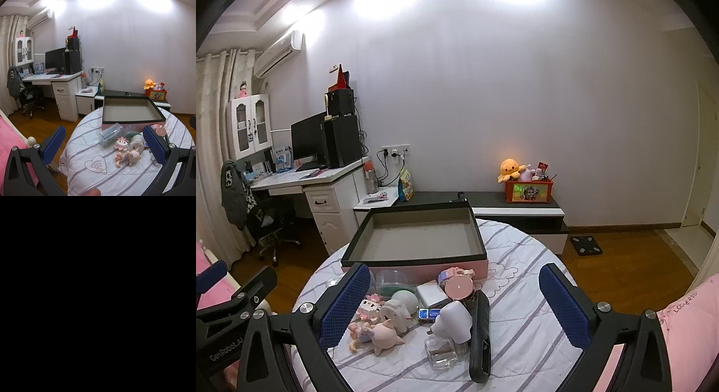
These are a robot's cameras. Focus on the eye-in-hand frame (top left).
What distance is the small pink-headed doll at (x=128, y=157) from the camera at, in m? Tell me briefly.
The estimated depth of the small pink-headed doll at (x=128, y=157) from the camera is 0.221m.

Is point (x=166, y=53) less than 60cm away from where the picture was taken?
No

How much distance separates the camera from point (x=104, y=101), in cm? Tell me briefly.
Point (x=104, y=101) is at a depth of 53.9cm.

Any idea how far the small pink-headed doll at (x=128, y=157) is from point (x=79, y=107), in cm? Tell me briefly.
The small pink-headed doll at (x=128, y=157) and point (x=79, y=107) are 133.6cm apart.

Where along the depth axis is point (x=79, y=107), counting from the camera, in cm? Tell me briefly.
In camera coordinates, point (x=79, y=107) has a depth of 149.7cm.

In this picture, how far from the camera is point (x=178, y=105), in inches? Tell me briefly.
Point (x=178, y=105) lies at roughly 52.1in from the camera.

